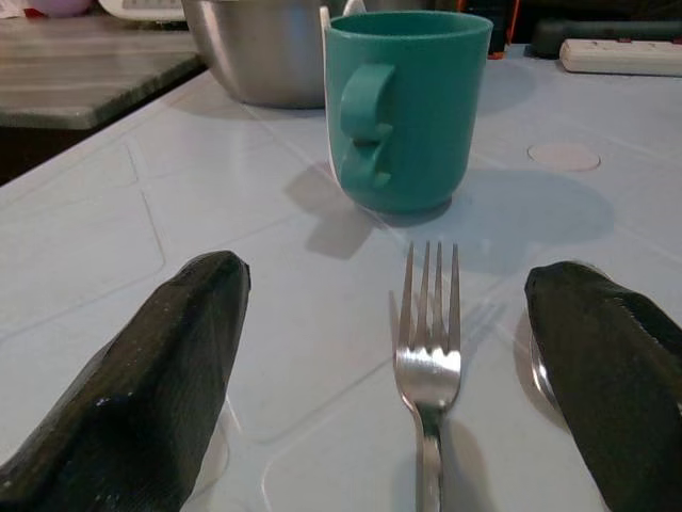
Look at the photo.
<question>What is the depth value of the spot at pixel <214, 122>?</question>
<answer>382mm</answer>
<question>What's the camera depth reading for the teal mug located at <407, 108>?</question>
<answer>185mm</answer>
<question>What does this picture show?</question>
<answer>A robot or hand-held gripper's two dark fingers reach over a pale tabletop holding a metal fork, a teal mug and a metal bowl, with a few other items around them.</answer>
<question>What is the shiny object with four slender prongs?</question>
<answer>It is a metal fork.</answer>
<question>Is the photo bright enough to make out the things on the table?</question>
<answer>Yes, the lighting is good enough to see them clearly.</answer>
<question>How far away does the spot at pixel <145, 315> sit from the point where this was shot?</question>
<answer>70mm</answer>
